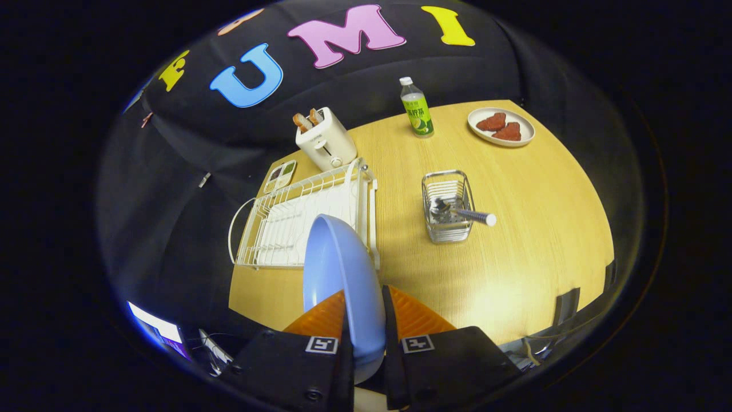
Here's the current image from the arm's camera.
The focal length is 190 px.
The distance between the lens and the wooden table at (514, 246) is 0.24m.
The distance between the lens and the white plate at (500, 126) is 0.36m.
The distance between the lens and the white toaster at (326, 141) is 0.43m.
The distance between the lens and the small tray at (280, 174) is 0.67m.
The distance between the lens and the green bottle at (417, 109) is 0.38m.
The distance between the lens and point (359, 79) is 0.50m.
